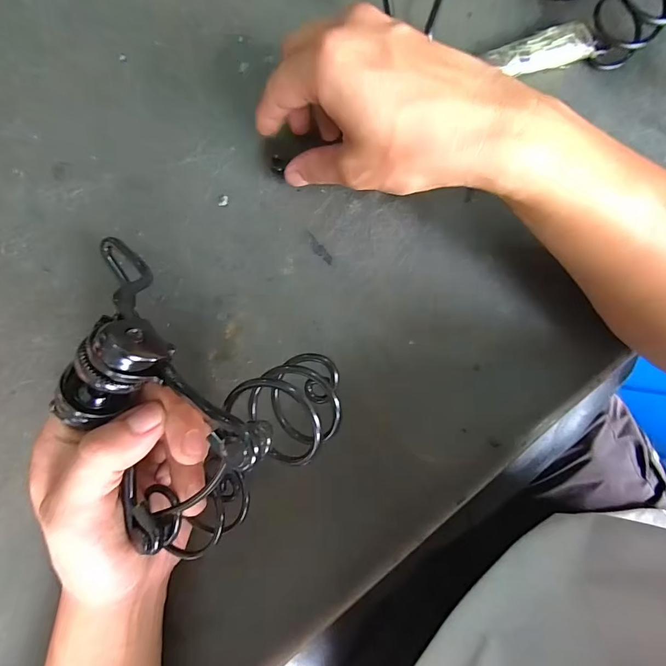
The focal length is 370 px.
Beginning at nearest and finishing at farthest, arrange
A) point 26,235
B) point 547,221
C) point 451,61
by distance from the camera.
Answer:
point 451,61, point 547,221, point 26,235

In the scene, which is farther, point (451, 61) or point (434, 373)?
point (434, 373)

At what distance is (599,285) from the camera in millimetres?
227

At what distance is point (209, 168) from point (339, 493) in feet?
0.802

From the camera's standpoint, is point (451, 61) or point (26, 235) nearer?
point (451, 61)

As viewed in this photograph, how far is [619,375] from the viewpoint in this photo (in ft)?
1.179

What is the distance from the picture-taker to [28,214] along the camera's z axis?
0.253 metres

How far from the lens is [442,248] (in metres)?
0.270

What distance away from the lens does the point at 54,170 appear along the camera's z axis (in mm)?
260

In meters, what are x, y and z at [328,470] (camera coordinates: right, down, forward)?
(-0.003, 0.095, 0.257)

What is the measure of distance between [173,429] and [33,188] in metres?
0.209

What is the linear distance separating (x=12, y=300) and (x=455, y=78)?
303 millimetres

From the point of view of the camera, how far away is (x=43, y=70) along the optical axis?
0.259 m

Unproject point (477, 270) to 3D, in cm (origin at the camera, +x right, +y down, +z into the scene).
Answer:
(10.5, -4.5, 27.1)

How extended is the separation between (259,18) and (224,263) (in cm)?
17.8

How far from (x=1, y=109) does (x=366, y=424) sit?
1.091ft

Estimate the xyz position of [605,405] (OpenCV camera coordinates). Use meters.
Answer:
(0.261, 0.070, 0.357)

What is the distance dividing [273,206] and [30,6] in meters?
0.217

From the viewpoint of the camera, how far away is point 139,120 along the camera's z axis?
263mm

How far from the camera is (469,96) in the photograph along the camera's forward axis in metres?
0.172

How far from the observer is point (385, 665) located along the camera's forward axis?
354 millimetres

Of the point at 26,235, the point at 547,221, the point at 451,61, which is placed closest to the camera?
the point at 451,61
